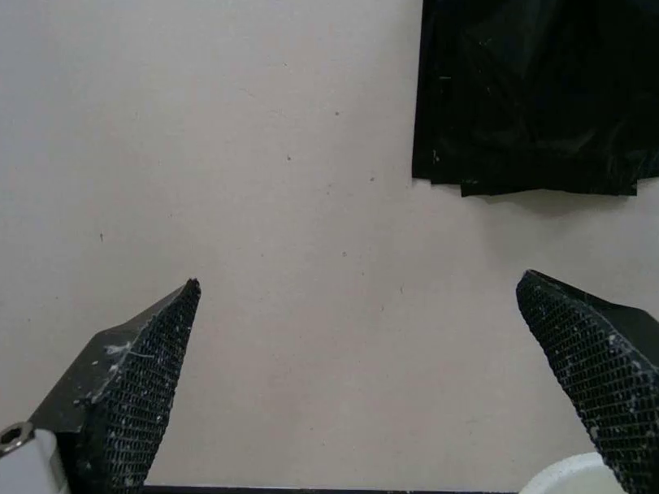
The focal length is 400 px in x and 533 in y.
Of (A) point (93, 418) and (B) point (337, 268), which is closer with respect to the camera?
(A) point (93, 418)

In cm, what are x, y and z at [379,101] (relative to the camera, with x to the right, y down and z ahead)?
(6.2, -13.3, 48.9)

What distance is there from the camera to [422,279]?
0.525 metres

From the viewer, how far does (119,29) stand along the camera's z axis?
0.489 metres

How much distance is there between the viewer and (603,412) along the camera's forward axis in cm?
9.5

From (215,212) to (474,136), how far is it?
1.091 ft

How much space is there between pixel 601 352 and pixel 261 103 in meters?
0.456

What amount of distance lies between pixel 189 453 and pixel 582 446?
1.869ft

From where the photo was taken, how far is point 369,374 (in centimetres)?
55.1

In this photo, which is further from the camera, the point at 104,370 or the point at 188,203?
the point at 188,203

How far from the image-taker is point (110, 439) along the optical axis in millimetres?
81

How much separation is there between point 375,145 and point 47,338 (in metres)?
0.510

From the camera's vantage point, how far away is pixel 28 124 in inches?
20.21

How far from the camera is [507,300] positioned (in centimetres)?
52.4

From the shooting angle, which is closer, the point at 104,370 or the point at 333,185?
the point at 104,370

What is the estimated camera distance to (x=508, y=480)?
0.568 m

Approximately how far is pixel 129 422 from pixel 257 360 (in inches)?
18.88

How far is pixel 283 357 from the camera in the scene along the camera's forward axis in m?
0.552

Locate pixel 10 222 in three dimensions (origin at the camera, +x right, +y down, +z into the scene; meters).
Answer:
(-0.440, -0.026, 0.537)

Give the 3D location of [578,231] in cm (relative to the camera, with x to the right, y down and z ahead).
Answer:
(32.0, -1.4, 50.5)

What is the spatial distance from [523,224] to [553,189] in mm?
46
